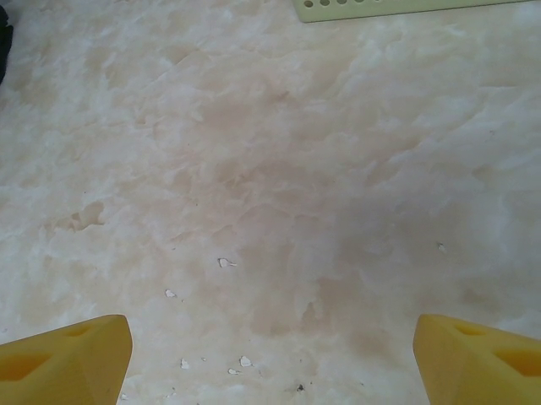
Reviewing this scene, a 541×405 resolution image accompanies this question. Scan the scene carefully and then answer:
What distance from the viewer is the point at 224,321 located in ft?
0.788

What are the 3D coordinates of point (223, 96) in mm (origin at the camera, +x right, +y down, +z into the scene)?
(-45, -105, 317)

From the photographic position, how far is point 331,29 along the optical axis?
302 millimetres

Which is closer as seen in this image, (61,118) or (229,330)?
(229,330)

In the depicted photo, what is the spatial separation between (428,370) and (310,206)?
0.168 meters

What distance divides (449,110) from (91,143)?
1.132 ft

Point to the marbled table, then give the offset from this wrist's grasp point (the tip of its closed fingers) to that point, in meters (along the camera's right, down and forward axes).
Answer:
(279, 169), offset (0.006, -0.065, 0.177)

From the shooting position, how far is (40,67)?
17.57 inches

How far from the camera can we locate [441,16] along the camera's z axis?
0.269 meters

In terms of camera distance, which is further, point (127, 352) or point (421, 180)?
point (421, 180)

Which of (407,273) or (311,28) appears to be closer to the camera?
(407,273)

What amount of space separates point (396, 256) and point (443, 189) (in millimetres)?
56

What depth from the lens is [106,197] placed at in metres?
0.323

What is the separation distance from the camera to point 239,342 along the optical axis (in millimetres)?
231

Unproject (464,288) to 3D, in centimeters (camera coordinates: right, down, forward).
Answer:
(11.7, 5.0, 19.9)

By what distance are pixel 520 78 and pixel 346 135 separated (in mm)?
125

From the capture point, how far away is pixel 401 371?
194 millimetres

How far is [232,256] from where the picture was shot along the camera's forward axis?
256 mm
